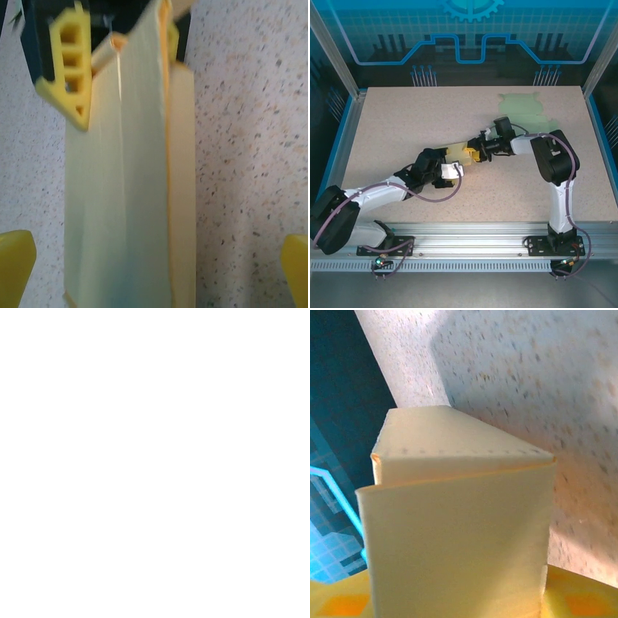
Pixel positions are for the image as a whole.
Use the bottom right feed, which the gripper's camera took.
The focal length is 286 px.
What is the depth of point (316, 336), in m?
0.556
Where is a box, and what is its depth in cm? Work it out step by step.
Position in the image: (455, 534)
Opposite edges: (363, 524), (549, 524)
Span in pixels = 549 - 363 = 186 px
True span ≈ 3.9 cm
Depth = focal length × true span / span in pixels = 286 × 3.9 / 186 = 6.0 cm
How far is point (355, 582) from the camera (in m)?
0.076
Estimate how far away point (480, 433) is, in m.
0.082
